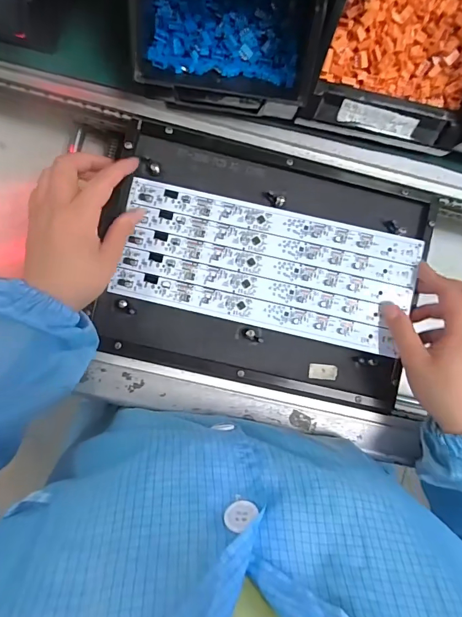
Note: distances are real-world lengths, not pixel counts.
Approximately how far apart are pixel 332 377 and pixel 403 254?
0.143 m

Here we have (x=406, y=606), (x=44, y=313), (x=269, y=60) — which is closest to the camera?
(x=406, y=606)

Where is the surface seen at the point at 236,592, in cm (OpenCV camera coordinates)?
(0.3, 13.7, 19.3)

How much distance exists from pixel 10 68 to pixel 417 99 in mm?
394

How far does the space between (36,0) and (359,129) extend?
0.325m

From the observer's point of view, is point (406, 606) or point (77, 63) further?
point (77, 63)

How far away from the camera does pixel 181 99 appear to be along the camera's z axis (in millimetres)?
371

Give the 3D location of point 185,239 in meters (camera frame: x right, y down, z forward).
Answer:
(-0.046, -0.069, 0.404)

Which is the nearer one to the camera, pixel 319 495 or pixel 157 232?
pixel 319 495

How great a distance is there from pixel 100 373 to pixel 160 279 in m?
0.110

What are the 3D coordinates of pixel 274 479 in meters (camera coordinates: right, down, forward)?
(0.028, 0.112, 0.262)

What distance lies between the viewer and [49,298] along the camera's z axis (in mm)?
338

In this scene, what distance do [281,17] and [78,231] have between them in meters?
0.269

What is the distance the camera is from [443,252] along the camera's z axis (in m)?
0.574

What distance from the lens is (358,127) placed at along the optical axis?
0.381m

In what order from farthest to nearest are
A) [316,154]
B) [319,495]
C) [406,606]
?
[316,154], [319,495], [406,606]

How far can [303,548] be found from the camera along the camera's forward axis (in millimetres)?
229

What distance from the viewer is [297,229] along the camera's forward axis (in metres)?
0.403

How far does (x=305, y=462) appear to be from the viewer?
27.7cm

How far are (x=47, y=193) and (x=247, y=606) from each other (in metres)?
0.339

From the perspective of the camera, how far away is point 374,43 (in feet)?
1.148

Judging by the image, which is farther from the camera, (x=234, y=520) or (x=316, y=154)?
(x=316, y=154)

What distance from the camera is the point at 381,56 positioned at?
1.153 ft
